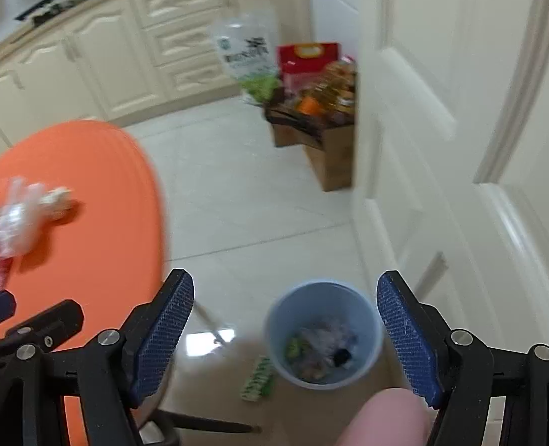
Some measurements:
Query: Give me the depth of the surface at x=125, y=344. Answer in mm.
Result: 73
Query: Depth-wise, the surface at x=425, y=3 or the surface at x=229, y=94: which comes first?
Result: surface at x=425, y=3
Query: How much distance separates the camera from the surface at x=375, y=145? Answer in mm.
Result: 641
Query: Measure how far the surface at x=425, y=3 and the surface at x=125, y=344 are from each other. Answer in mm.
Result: 420
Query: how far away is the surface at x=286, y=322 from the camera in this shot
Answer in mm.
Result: 740
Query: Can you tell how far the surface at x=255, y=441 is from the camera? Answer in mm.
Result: 724
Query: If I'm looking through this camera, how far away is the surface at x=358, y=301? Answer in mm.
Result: 684
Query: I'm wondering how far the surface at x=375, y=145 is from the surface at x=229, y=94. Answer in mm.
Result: 1174
